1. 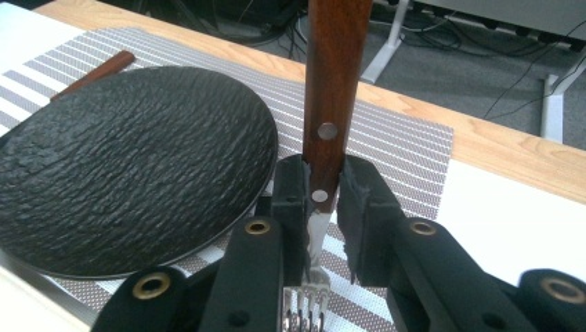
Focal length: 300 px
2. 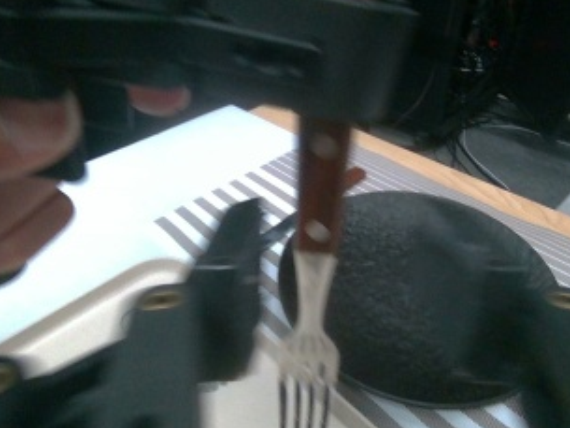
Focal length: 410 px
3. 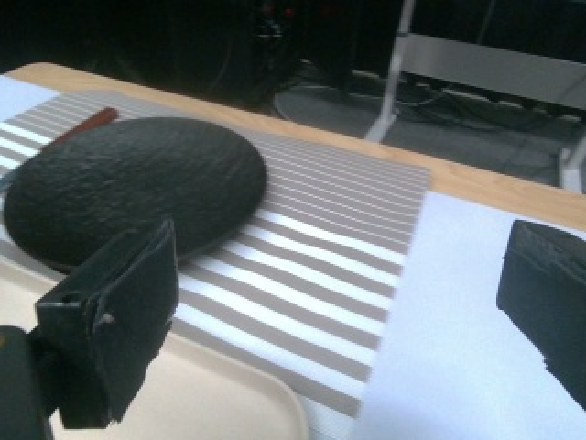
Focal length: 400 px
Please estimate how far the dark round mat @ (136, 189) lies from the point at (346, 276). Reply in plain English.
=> The distance of the dark round mat @ (136, 189) from the point at (346, 276) is about 19.6 cm.
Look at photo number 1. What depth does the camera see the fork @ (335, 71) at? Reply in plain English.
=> Looking through the camera, the fork @ (335, 71) is about 6.8 cm away.
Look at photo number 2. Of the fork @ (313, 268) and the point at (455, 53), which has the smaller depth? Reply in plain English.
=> The nearer to the camera, of the fork @ (313, 268) and the point at (455, 53), is the fork @ (313, 268).
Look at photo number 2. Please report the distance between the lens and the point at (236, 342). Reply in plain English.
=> The point at (236, 342) lies at roughly 9.6 cm from the camera.
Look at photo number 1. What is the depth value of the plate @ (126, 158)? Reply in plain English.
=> In camera coordinates, the plate @ (126, 158) has a depth of 24.3 cm.
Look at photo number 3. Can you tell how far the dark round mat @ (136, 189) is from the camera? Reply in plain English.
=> Along the camera's viewing axis, the dark round mat @ (136, 189) is 34.8 cm out.
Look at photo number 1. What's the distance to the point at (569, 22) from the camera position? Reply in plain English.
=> The z-distance from the camera to the point at (569, 22) is 115.9 cm.
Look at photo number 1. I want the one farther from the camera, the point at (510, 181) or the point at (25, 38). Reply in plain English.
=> Between the point at (510, 181) and the point at (25, 38), the object deeper in the scene is the point at (25, 38).
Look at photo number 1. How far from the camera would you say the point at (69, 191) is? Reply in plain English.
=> The point at (69, 191) lies at roughly 22.0 cm from the camera.
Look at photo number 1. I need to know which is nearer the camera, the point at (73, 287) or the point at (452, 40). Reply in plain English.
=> Of the two, the point at (73, 287) and the point at (452, 40), the one nearest the camera is the point at (73, 287).
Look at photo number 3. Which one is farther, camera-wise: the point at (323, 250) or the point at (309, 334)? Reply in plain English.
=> Given the point at (323, 250) and the point at (309, 334), the farther one from the lens is the point at (323, 250).
